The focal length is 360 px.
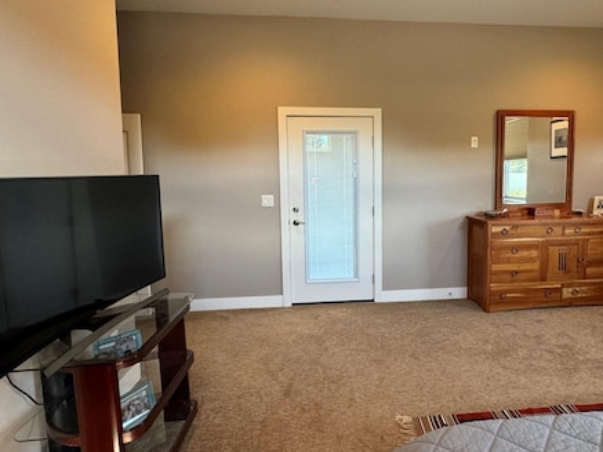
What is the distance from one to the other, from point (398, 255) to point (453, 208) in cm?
77

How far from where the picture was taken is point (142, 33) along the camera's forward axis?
3.48m

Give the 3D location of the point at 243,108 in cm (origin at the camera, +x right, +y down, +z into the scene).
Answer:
(-53, -116, 355)

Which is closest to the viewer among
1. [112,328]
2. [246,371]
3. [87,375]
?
[87,375]

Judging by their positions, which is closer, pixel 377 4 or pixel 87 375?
pixel 87 375

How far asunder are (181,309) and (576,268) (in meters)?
3.53

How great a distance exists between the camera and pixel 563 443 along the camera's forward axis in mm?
898

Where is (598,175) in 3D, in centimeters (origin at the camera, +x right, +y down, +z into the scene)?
(330, -56, 356)

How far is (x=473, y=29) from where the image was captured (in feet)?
11.1

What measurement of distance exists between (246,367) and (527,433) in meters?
2.08

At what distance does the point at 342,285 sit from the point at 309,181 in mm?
1141

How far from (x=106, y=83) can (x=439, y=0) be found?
8.85ft

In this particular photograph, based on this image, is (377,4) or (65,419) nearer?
(65,419)

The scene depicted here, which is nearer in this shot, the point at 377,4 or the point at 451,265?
the point at 377,4

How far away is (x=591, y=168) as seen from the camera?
3.55 meters

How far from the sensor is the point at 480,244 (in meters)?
3.37

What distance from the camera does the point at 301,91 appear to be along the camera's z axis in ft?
11.5

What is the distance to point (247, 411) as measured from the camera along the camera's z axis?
7.29ft

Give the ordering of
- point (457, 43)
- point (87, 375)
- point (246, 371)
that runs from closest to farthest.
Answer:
1. point (87, 375)
2. point (246, 371)
3. point (457, 43)

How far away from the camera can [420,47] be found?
11.2 ft

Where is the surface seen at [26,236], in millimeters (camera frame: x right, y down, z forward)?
(-948, 27, 1425)

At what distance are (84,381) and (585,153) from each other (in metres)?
4.61

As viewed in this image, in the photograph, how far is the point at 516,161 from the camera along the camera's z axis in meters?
3.52
